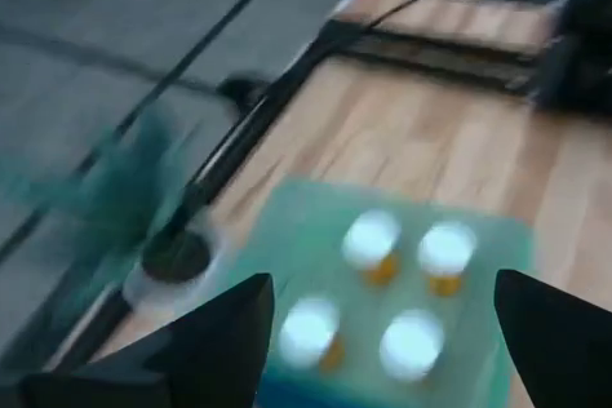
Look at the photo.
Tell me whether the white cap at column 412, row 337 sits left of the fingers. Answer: nope
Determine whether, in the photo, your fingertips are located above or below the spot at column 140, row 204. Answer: below
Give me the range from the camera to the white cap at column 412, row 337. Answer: about 33.2 cm
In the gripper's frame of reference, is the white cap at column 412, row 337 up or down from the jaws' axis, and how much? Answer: 14.8 cm down
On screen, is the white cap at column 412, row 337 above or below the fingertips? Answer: below
